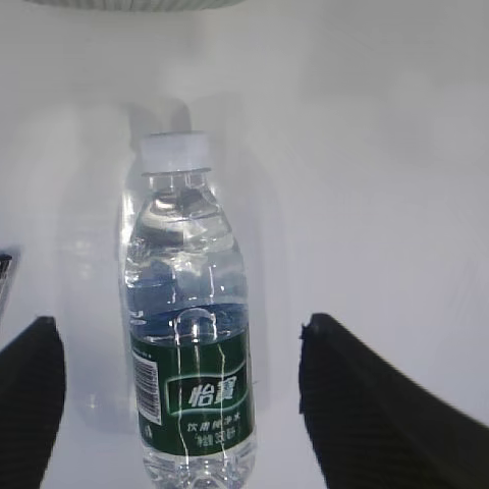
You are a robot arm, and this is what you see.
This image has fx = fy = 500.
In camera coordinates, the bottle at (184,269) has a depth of 9.1 inches.
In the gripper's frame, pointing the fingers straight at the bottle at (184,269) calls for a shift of 0.1 inches right and 1.6 inches down.
